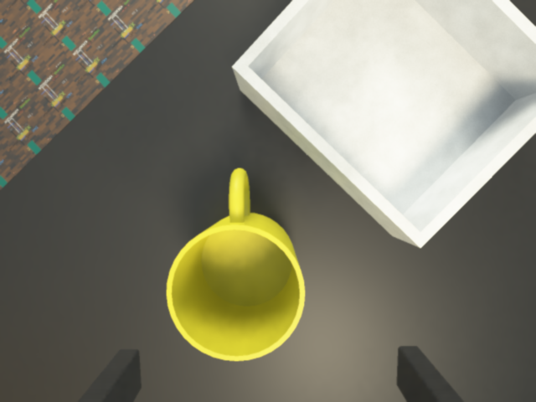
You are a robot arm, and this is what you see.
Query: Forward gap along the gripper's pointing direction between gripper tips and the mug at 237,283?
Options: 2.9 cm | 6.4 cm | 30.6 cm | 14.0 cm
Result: 14.0 cm
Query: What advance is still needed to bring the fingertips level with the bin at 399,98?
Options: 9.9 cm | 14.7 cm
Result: 14.7 cm
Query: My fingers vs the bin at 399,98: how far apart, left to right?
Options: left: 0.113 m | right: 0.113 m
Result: right: 0.113 m
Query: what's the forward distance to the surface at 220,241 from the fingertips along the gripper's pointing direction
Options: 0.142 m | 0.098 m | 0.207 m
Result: 0.142 m
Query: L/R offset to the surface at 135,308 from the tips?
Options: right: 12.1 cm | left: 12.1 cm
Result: left: 12.1 cm
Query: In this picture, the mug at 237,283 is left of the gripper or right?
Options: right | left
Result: left
